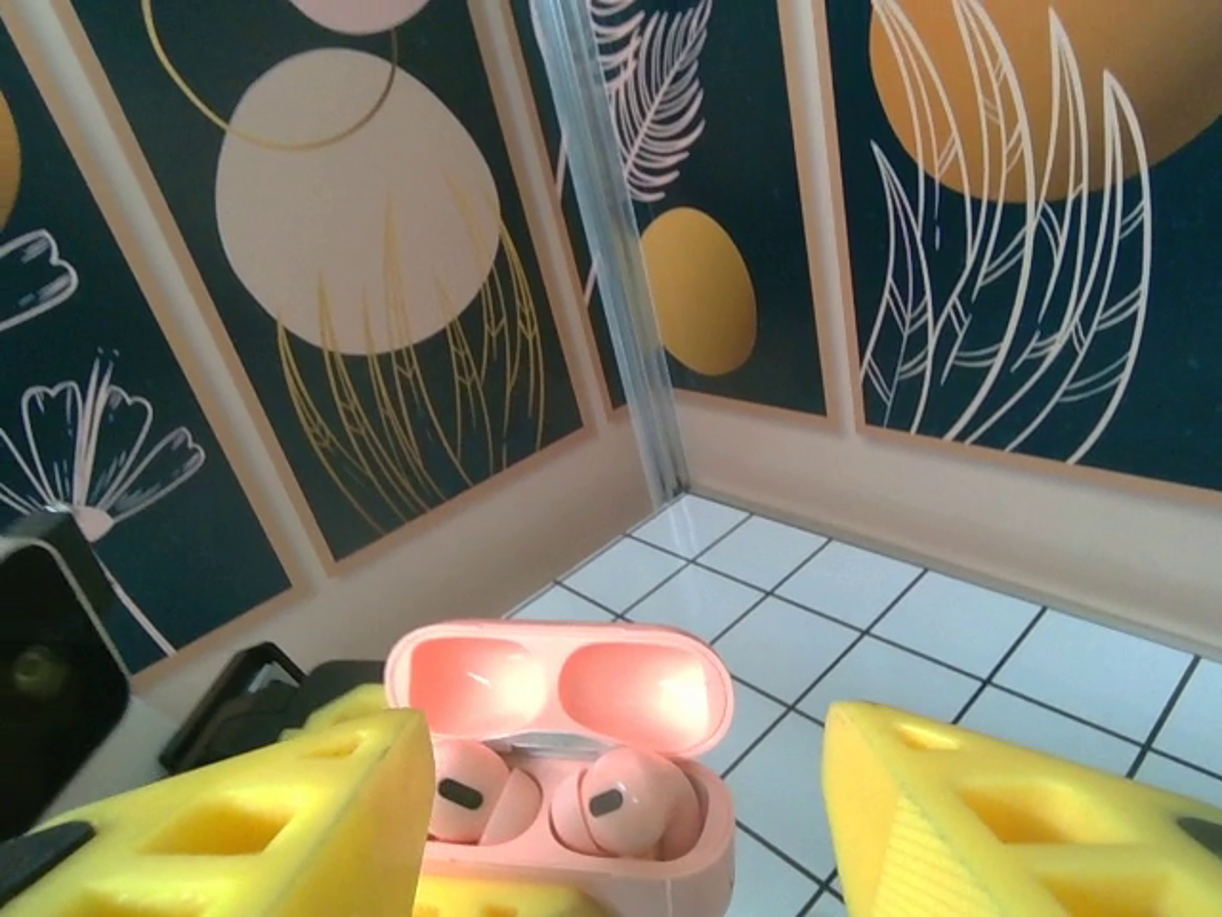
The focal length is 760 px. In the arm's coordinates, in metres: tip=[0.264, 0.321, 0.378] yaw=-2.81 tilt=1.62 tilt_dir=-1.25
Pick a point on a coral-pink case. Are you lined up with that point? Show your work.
Coral-pink case: pixel (558, 692)
Going straight down, the gripper lands: below the picture
Offset right in the picture ~ -0.015 m
Offset up in the picture ~ 0.030 m
Picture right, in the arm's axes = (cos(yaw), sin(yaw)) = (cos(-2.81), sin(-2.81)) = (-0.946, -0.326)
Picture up, in the arm's axes = (-sin(yaw), cos(yaw)) = (0.326, -0.946)
Move = offset right * picture right + offset up * picture up = -0.015 * (-0.946, -0.326) + 0.030 * (0.326, -0.946) = (0.024, -0.023) m
Target = tip + move = (0.264, 0.321) + (0.024, -0.023) = (0.288, 0.298) m
Length of the move = sqrt(0.024**2 + (-0.023)**2) = 0.033 m
Lined up (within 0.02 m)? 0.033 >= 0.02, so no
